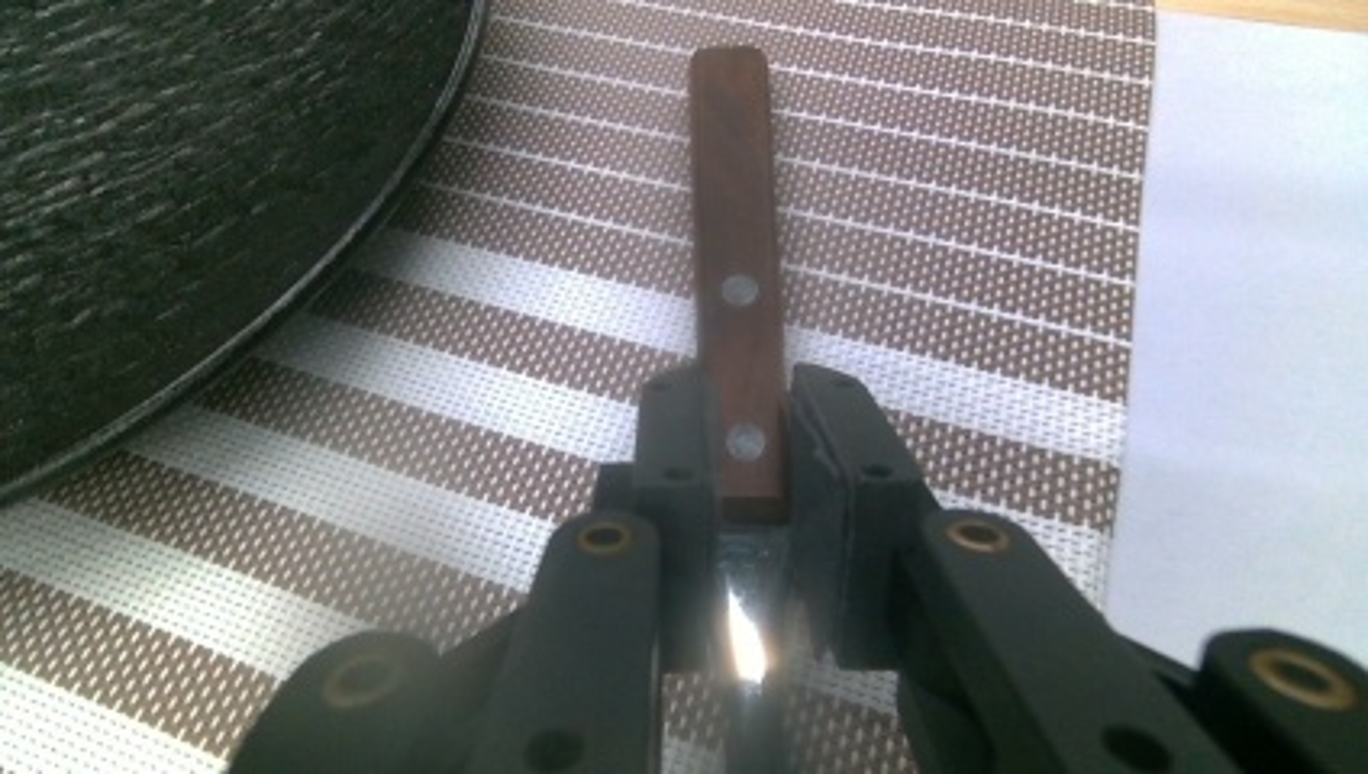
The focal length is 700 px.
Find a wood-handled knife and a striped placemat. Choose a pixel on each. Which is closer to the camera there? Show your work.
Wood-handled knife: pixel (734, 243), depth ≈ 10.3 cm
Striped placemat: pixel (972, 211), depth ≈ 12.7 cm
Comparison: 10.3 < 12.7
Closer: wood-handled knife
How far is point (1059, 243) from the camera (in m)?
0.12
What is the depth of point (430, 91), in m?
0.12
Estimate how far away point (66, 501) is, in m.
0.11
